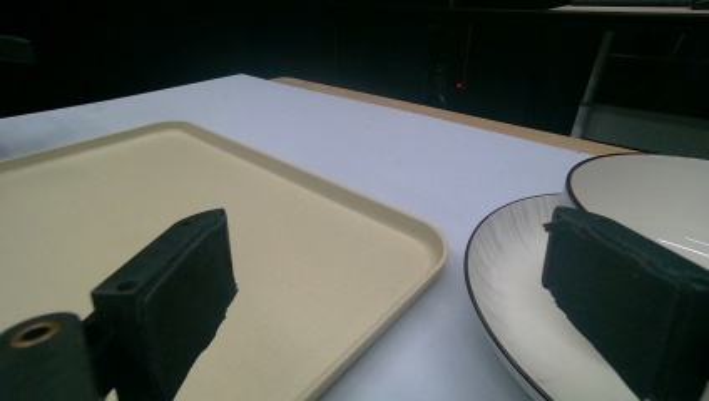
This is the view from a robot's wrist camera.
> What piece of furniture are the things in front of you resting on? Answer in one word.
Table
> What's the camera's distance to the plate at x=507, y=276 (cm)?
19.7
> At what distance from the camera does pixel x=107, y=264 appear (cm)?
22.5
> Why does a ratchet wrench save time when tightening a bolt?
It lets you swing the handle back without turning the bolt or lifting the wrench off it.
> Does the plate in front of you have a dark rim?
Yes, it does
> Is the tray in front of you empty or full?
Empty
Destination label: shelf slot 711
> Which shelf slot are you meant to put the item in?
Slot 711
